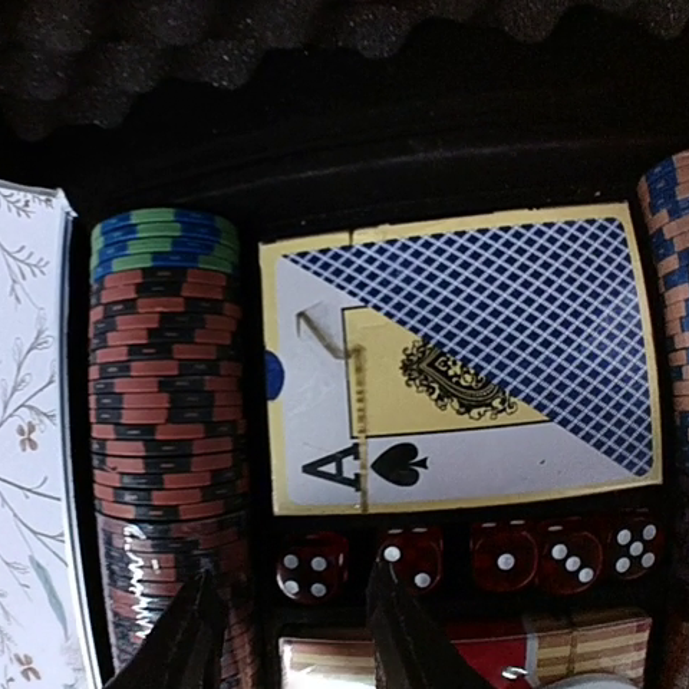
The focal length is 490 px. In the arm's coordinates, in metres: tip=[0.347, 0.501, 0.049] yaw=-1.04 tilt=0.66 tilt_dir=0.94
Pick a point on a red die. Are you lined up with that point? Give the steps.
Red die: pixel (312, 567)
Going straight down, the gripper lands at: (310, 571)
Error right in the picture ≈ 0.001 m
Error up in the picture ≈ 0.001 m
Picture right, in the arm's axes = (cos(yaw), sin(yaw)) = (cos(-1.04), sin(-1.04)) = (0.506, -0.862)
Picture up, in the arm's axes = (-sin(yaw), cos(yaw)) = (0.862, 0.506)
Move = error right × picture right + error up × picture up = 0.001 × (0.506, -0.862) + 0.001 × (0.862, 0.506) = (0.001, 0.000) m
Goal = tip + move = (0.347, 0.501) + (0.001, 0.000) = (0.348, 0.501) m
Length of the move = √(0.001² + 0.000²) = 0.001 m
Lined up (within 0.02 m)? 0.001 < 0.02, so yes
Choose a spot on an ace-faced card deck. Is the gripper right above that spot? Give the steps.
Ace-faced card deck: pixel (470, 359)
Going straight down, the gripper lands at: (310, 571)
Error right in the picture ≈ 0.037 m
Error up in the picture ≈ 0.048 m
Picture right, in the arm's axes = (cos(yaw), sin(yaw)) = (cos(-1.04), sin(-1.04)) = (0.506, -0.862)
Picture up, in the arm's axes = (-sin(yaw), cos(yaw)) = (0.862, 0.506)
Move = error right × picture right + error up × picture up = 0.037 × (0.506, -0.862) + 0.048 × (0.862, 0.506) = (0.060, -0.008) m
Goal = tip + move = (0.347, 0.501) + (0.060, -0.008) = (0.407, 0.493) m
Length of the move = √(0.060² + (-0.008)²) = 0.061 m
Lined up (within 0.02 m)? 0.061 ≥ 0.02, so no
